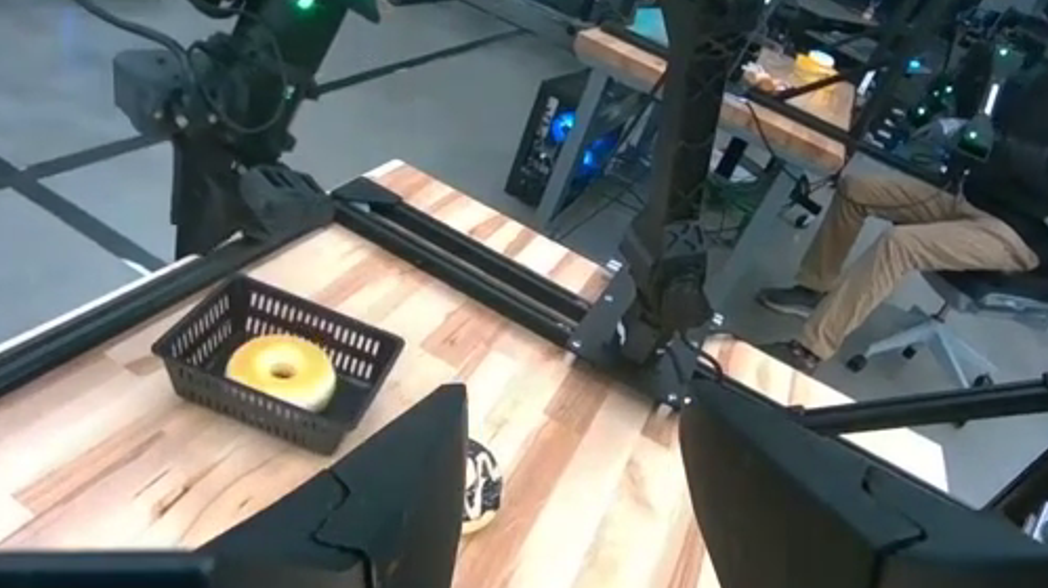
Q: Not the length, the width: how wide is the donut located at [280, 366]?
A: About 81 millimetres.
Q: width of the black basket located at [248, 311]?
A: About 156 millimetres.
Q: What's the z-distance of the donut located at [280, 366] from the camera?
A: About 527 millimetres.
